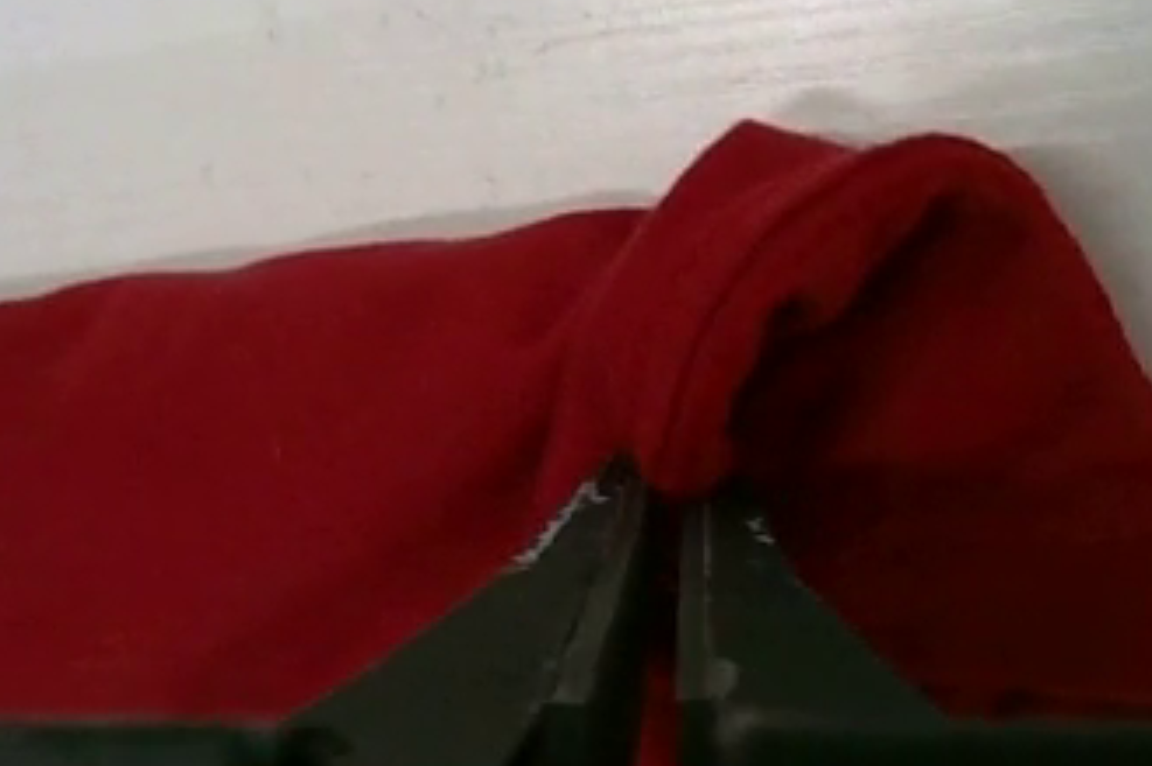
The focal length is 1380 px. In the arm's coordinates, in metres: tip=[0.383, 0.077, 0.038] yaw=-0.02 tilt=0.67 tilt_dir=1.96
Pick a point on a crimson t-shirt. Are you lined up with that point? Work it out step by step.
Crimson t-shirt: at (131, 442)
Going straight down, the gripper lands at: (741, 430)
Gap right in the picture ≈ -0.084 m
Gap up in the picture ≈ -0.008 m
Picture right, in the arm's axes = (cos(yaw), sin(yaw)) = (cos(-0.02), sin(-0.02)) = (1.000, -0.020)
Picture up, in the arm's axes = (-sin(yaw), cos(yaw)) = (0.020, 1.000)
Move = gap right × picture right + gap up × picture up = -0.084 × (1.000, -0.020) + (-0.008) × (0.020, 1.000) = (-0.084, -0.006) m
New position = tip + move = (0.383, 0.077) + (-0.084, -0.006) = (0.299, 0.071) m
Distance to move = √((-0.084)² + (-0.006)²) = 0.084 m
Lined up (within 0.02 m)? 0.084 ≥ 0.02, so no
